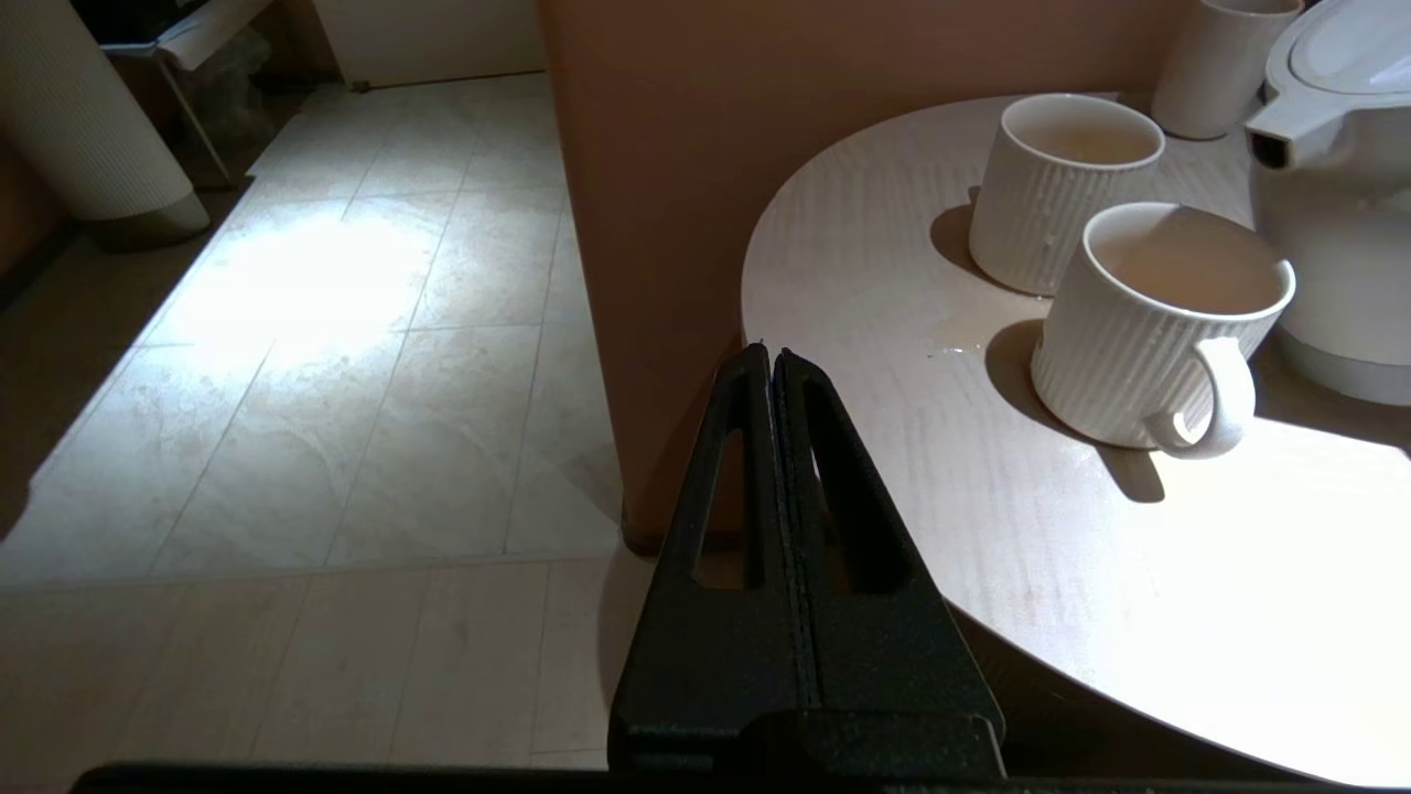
Input: Suppose the camera sits at the origin with axes x forward, y left, z up. Where, in centimetres, is the spout?
Output: (30.3, -25.0, 11.6)
Input: Tell me the x, y and z of the mug as seen from the camera, in centimetres, with x forward, y left, z up.
Output: (31.9, -20.1, 3.2)
Input: With axes x forward, y left, z up, give the vector in centimetres that goes from the camera to the handle.
Output: (31.0, -22.3, 2.3)
